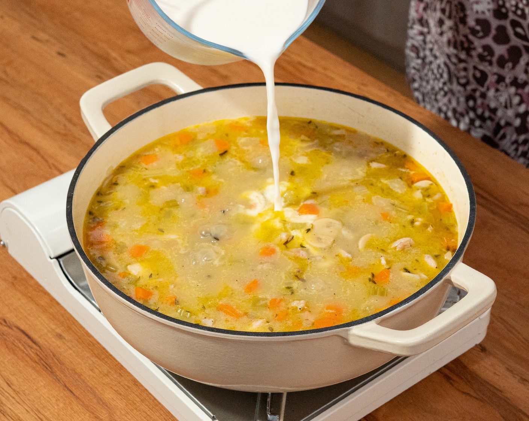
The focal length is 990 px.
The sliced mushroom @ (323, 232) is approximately 3.2 centimeters in width.
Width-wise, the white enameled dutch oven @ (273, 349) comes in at 28.3 centimeters.
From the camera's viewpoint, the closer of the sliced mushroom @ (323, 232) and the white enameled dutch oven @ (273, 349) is the white enameled dutch oven.
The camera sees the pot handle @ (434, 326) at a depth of 65.7 centimeters.
